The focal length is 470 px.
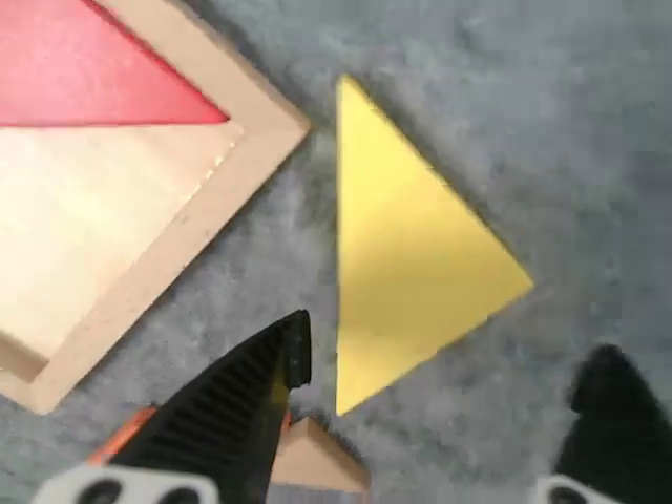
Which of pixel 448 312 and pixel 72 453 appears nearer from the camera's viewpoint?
pixel 448 312

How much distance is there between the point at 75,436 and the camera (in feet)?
0.51

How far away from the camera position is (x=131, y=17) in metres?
0.09

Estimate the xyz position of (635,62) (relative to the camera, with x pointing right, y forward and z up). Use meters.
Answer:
(0.063, 0.103, 0.041)

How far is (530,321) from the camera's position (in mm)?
131

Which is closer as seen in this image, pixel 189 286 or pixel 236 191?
pixel 236 191

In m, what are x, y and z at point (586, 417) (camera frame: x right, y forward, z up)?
(0.044, 0.088, -0.031)

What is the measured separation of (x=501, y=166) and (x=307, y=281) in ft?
0.19

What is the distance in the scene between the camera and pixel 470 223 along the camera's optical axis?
11.2 cm

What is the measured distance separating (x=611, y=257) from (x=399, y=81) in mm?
71

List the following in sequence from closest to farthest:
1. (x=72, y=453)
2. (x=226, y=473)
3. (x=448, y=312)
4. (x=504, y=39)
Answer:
(x=226, y=473) → (x=504, y=39) → (x=448, y=312) → (x=72, y=453)

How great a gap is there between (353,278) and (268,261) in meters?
0.02

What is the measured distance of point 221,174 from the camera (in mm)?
106

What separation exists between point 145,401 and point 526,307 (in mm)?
117

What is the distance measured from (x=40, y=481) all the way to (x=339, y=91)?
0.561ft

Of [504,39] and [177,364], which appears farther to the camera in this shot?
[177,364]

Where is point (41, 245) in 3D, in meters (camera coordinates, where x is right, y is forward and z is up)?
(-0.079, 0.122, 0.002)

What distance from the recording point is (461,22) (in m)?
0.10

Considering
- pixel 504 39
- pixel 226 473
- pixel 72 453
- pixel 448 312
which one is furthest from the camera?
pixel 72 453

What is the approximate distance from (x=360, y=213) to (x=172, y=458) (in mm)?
63

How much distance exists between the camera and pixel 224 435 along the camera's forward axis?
0.277 ft

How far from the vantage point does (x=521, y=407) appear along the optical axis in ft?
0.47

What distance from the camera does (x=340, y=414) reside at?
0.14 metres
